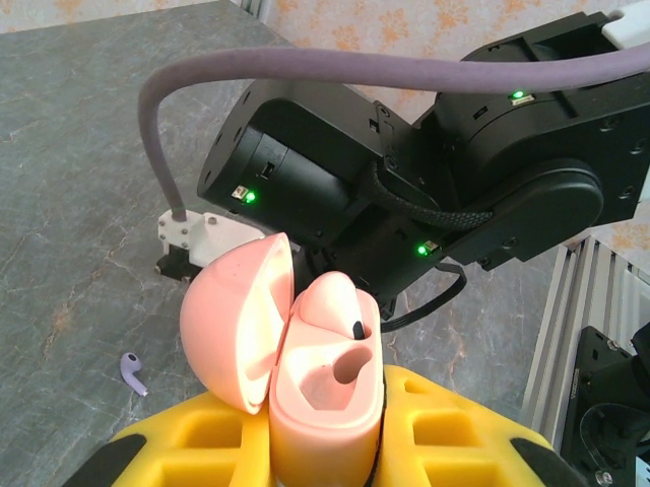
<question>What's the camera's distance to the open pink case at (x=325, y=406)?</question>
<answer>about 7.2 cm</answer>
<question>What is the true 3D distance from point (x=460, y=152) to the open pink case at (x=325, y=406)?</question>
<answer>about 12.2 cm</answer>
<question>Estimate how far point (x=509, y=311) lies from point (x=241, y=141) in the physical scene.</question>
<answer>about 42.7 cm</answer>
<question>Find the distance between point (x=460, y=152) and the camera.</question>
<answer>about 15.9 cm</answer>
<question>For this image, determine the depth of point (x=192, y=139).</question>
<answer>about 46.3 cm</answer>
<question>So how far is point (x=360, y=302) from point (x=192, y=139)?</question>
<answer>about 42.4 cm</answer>
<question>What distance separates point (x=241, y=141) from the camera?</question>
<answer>about 14.9 cm</answer>
